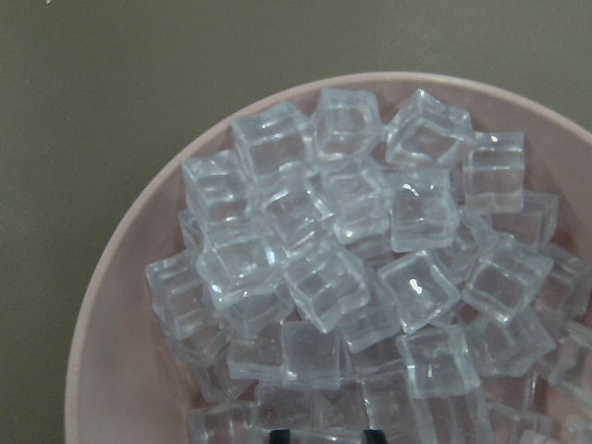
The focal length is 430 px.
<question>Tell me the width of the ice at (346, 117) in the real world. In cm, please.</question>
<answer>Close to 2.4 centimeters.</answer>
